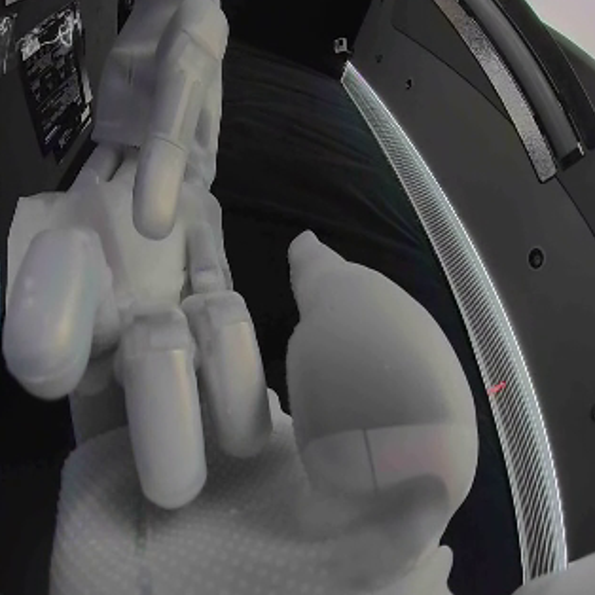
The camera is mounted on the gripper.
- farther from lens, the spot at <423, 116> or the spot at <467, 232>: spot at <423, 116>
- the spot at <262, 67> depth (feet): 5.6
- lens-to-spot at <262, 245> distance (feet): 3.1
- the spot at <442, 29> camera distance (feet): 4.6
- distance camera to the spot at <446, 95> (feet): 4.8
